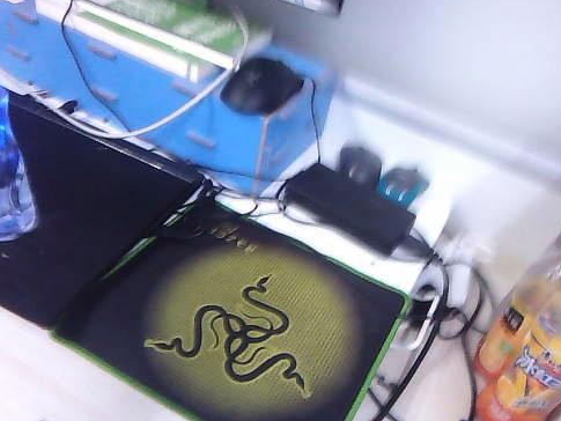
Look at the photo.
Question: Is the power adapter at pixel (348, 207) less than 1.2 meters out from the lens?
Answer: yes

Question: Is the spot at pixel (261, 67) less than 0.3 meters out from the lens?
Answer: no

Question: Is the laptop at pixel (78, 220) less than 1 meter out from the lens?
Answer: yes

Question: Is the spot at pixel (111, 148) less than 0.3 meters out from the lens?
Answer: no

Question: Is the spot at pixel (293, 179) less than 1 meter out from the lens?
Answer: yes

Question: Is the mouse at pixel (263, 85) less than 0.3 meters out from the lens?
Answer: no

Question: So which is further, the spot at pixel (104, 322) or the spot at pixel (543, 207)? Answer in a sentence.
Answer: Comparing the spot at pixel (104, 322) with the spot at pixel (543, 207), the object at greater depth is the spot at pixel (543, 207).

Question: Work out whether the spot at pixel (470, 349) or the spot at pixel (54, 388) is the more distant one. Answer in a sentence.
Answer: Of the spot at pixel (470, 349) and the spot at pixel (54, 388), the more remote from the camera is the spot at pixel (470, 349).

